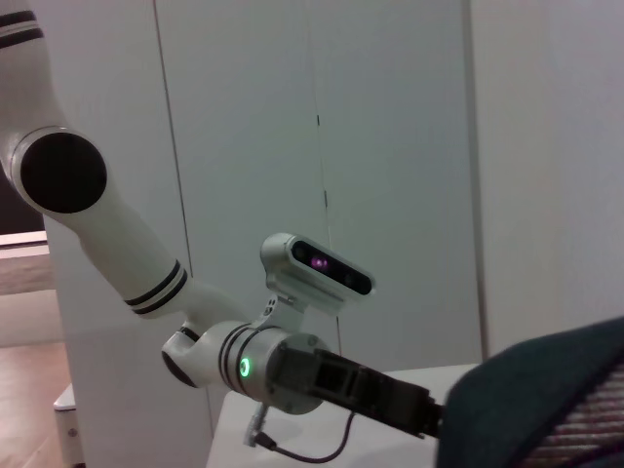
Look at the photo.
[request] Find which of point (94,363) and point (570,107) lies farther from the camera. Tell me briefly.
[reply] Looking at point (94,363) and point (570,107), the one further back is point (94,363).
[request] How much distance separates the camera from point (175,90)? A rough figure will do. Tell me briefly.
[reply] From the viewpoint of this photo, point (175,90) is 5 ft away.
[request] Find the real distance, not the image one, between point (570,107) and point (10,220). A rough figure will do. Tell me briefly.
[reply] The distance separating point (570,107) and point (10,220) is roughly 13 ft.
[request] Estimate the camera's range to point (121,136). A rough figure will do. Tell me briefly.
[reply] Point (121,136) is at a depth of 5 ft.
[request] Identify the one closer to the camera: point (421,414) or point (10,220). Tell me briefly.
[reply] Of point (421,414) and point (10,220), the one in front from the camera's view is point (421,414).
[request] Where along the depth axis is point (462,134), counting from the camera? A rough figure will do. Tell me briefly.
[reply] Point (462,134) lies at roughly 5 ft from the camera.
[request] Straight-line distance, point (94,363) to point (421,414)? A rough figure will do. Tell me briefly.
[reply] Point (94,363) and point (421,414) sit about 5 ft from each other.
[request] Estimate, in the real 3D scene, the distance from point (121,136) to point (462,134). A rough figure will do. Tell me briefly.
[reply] The estimated distance from point (462,134) to point (121,136) is 3 ft.
